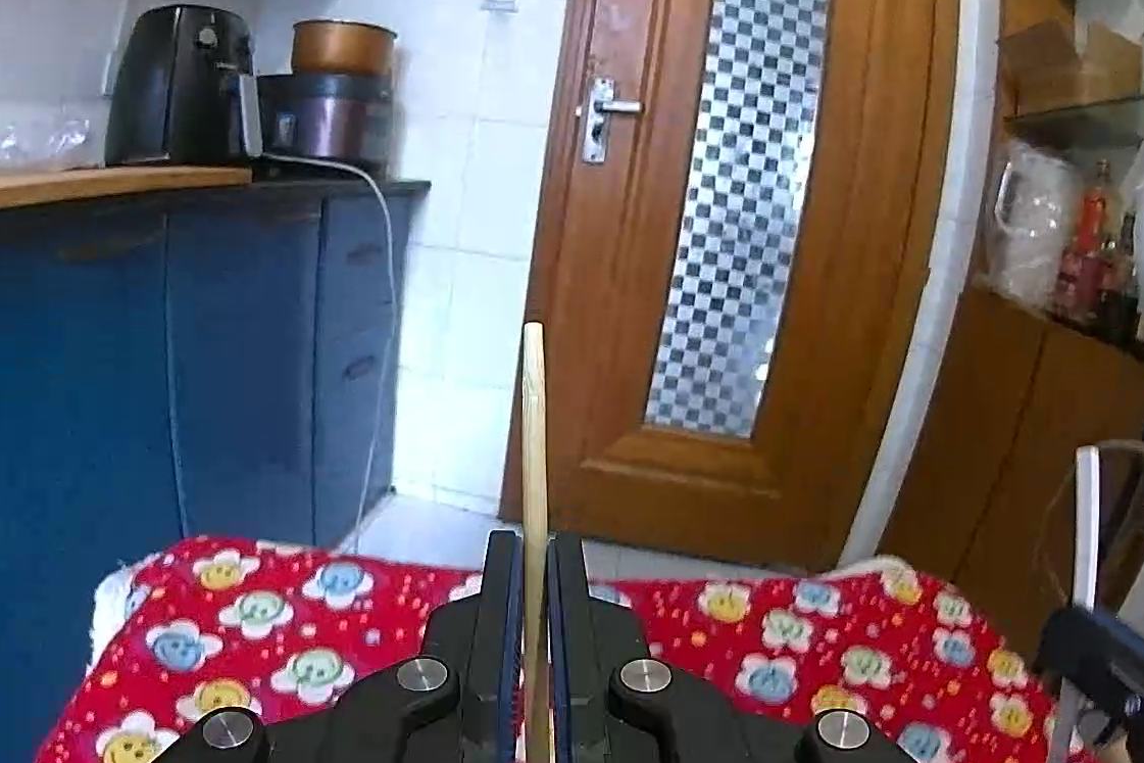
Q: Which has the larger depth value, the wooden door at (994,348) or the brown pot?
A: brown pot
